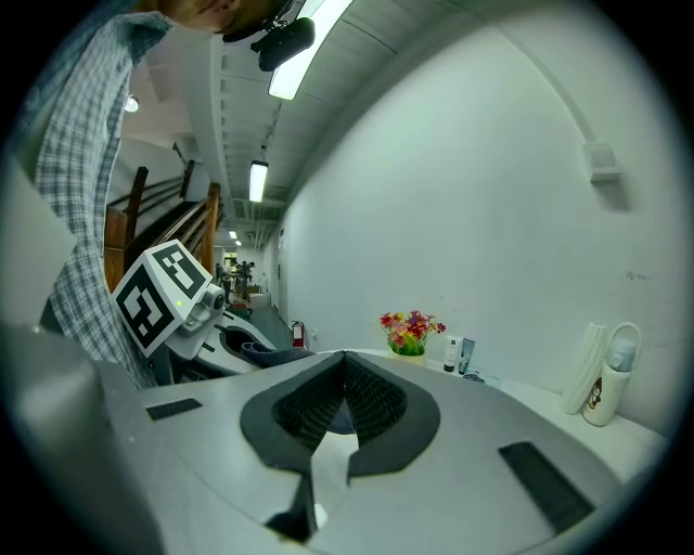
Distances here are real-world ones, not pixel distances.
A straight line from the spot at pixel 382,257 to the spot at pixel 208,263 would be 2.42 meters long.
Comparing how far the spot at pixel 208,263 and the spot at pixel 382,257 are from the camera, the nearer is the spot at pixel 382,257.
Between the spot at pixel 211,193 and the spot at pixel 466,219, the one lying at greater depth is the spot at pixel 211,193.
